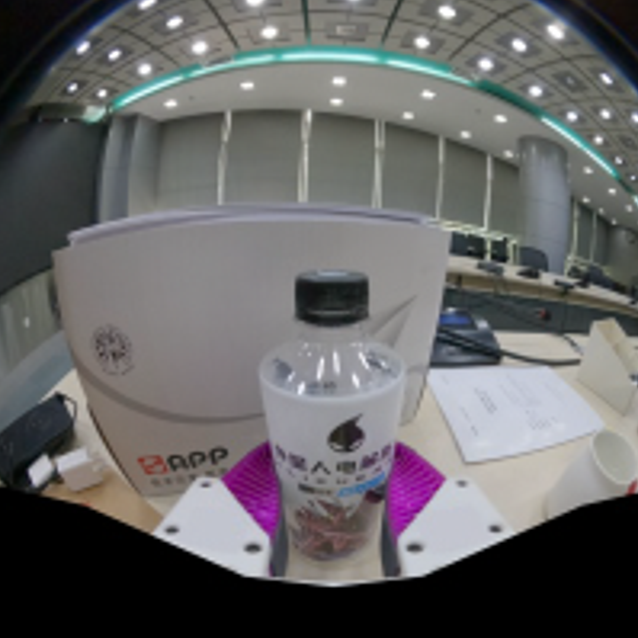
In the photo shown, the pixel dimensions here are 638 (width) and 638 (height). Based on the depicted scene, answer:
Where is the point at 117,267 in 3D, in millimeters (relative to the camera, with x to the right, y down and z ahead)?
(-112, -30, 122)

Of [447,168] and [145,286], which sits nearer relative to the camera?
[145,286]

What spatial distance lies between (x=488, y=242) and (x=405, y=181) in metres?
2.299

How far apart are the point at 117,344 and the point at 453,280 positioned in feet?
5.617

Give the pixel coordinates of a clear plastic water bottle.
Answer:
[328, 408]

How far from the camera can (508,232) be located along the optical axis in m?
5.209

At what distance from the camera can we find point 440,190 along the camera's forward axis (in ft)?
15.592

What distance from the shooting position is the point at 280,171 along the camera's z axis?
14.058 ft

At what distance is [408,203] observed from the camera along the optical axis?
4.791 meters

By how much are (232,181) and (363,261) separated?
4.894m

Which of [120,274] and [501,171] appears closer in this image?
[120,274]

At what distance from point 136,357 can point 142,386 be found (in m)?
0.021

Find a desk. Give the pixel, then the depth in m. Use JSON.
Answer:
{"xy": [517, 485], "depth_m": 0.188}

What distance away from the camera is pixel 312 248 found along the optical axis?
169 mm

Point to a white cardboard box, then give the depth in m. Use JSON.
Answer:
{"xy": [174, 328], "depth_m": 0.150}

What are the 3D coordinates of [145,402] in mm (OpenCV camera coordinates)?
(-118, 54, 156)

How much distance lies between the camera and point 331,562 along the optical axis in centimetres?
13.9

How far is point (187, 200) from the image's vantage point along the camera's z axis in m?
4.141

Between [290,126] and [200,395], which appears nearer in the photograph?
[200,395]

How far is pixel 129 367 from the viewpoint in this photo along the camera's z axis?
0.474 ft
